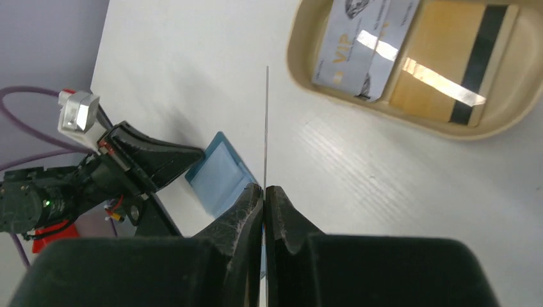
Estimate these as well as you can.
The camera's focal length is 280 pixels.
State how much farther from the camera point (128, 225) is than the credit card at pixel (267, 122). [centimetres] No need to be exact.
That's about 25 cm.
what depth is point (150, 102) at
[centimetres] No need to be exact.
50 cm.
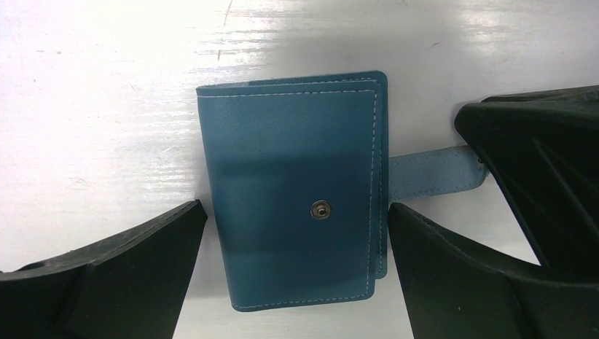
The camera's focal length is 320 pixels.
what depth is the card holder at pixel (295, 198) at
[centimetres] No need to be exact.
14 cm.
